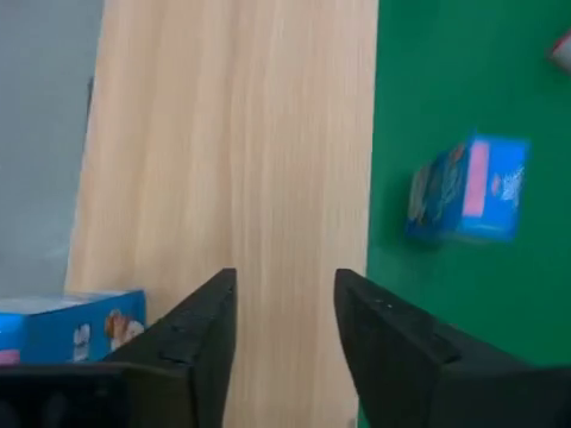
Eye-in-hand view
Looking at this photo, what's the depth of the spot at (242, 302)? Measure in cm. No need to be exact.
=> 25 cm.
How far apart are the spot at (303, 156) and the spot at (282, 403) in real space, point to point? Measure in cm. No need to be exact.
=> The distance is about 16 cm.
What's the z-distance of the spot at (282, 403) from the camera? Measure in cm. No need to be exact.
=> Maybe 24 cm.
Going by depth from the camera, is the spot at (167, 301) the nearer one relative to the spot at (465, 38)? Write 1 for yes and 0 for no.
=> 1
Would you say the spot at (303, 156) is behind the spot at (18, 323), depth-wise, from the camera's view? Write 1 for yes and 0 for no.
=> 1
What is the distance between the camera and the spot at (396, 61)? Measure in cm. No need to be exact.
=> Somewhere near 42 cm.
